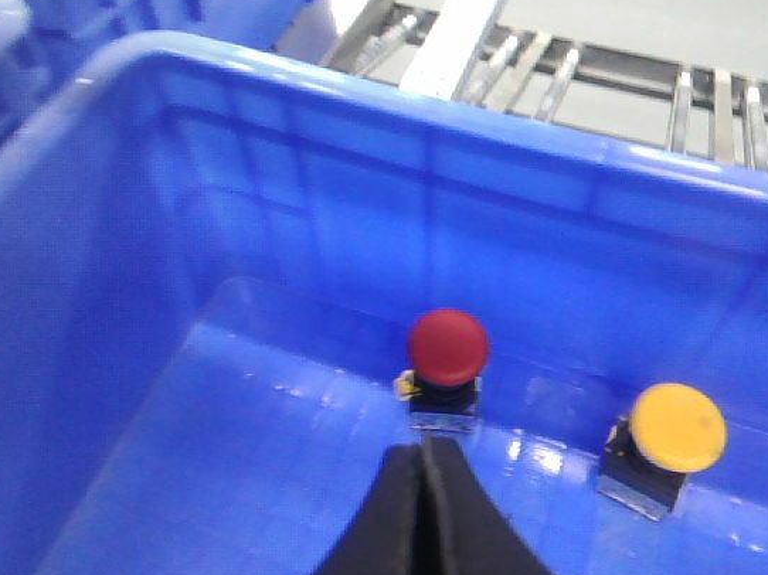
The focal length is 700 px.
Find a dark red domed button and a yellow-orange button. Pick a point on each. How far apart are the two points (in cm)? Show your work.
Dark red domed button: pixel (449, 342), depth ~ 31.8 cm
Yellow-orange button: pixel (676, 425), depth ~ 29.1 cm
Offset in the image plane ~ 9.8 cm
Depth offset = 31.8 - 29.1 = 2.7 cm
Straight-line distance = sqrt(offset in the image plane**2 + depth offset**2) = sqrt(9.8**2 + 2.7**2) = 10.2 cm
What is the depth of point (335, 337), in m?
0.404
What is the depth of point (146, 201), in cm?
33.6
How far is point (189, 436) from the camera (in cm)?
37.0
